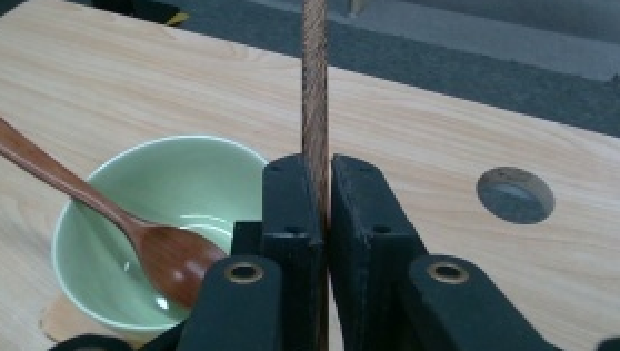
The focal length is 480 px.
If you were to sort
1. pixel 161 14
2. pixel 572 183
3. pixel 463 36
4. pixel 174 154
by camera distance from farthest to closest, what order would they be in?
pixel 161 14
pixel 463 36
pixel 572 183
pixel 174 154

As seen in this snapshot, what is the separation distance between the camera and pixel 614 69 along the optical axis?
4.462 ft

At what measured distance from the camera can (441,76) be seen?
1.356 m

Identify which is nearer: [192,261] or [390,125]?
[192,261]

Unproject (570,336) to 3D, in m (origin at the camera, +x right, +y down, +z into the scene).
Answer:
(0.141, 0.088, 0.274)

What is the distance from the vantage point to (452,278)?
0.228ft

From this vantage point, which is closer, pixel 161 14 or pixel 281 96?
pixel 281 96

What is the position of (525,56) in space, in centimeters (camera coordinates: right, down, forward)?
(60.9, -33.9, 140.5)

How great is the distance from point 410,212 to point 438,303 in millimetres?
271

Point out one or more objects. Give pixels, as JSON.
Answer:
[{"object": "thin stick", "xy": [314, 32]}]

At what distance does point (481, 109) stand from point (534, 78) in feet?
3.524

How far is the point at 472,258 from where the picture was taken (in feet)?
1.003

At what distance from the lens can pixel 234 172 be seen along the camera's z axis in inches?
11.25

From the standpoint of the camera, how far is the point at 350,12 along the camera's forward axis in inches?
62.15

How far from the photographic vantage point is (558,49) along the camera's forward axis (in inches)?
55.95

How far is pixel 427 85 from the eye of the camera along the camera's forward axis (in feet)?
4.376

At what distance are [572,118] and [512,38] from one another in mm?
356

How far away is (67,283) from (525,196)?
0.945ft
